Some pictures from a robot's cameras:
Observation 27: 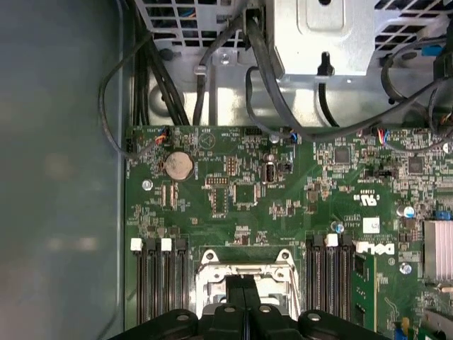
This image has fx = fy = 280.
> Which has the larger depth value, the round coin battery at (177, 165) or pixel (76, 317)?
round coin battery at (177, 165)
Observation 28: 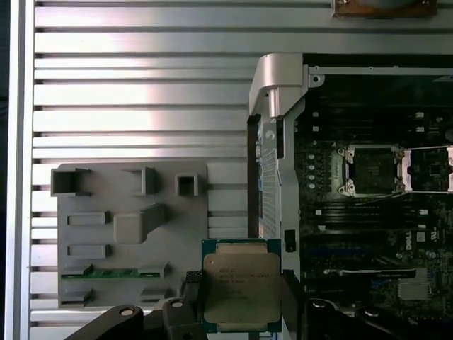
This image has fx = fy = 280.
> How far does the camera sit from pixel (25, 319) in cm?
40.7
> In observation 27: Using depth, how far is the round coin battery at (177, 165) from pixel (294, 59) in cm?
10.9
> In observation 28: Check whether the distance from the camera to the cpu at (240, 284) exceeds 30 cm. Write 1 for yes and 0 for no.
0
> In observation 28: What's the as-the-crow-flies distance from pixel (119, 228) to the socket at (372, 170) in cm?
34.1
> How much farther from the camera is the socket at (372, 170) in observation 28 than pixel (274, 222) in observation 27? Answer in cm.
18.8
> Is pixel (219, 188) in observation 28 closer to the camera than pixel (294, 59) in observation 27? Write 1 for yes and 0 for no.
0
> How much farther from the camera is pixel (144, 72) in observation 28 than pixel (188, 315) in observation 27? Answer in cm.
31.9
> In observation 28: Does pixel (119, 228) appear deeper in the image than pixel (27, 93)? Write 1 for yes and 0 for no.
0
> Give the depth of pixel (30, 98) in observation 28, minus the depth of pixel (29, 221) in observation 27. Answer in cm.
31.2
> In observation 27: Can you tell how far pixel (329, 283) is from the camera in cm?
20.6
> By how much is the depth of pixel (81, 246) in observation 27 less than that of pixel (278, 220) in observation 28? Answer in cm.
11.4
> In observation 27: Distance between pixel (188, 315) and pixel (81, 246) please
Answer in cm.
7.7
